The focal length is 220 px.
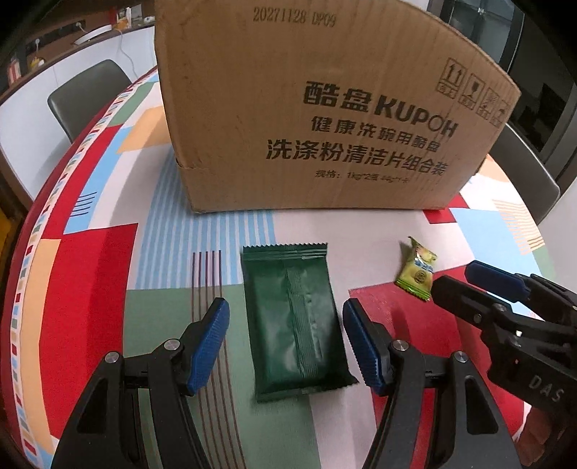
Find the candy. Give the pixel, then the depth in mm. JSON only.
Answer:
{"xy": [417, 271], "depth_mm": 137}

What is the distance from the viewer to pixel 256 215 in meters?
0.160

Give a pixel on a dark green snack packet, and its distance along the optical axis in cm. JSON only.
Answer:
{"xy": [296, 321], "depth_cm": 11.8}

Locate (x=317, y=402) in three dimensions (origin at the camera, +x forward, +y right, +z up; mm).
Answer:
(100, 17, -87)

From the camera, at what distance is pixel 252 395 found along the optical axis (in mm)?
99

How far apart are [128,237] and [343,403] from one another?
0.186 m

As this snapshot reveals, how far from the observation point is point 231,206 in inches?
5.78

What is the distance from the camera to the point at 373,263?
0.149 meters

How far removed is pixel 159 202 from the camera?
159mm

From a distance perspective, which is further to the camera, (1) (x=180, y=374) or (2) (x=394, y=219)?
(2) (x=394, y=219)

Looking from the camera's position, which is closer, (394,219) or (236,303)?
(236,303)

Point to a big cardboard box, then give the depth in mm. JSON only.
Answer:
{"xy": [325, 119], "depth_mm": 97}

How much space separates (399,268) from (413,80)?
127 mm

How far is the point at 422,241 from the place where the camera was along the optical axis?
0.166 meters

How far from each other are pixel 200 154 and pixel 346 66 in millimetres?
86

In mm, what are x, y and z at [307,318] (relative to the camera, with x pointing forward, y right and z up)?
(120, 12, -41)

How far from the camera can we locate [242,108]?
0.287ft

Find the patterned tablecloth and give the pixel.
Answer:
(90, 274)

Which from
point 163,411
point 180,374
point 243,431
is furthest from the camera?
point 243,431

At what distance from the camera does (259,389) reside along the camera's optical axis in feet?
0.332

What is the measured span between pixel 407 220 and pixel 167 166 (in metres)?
0.228
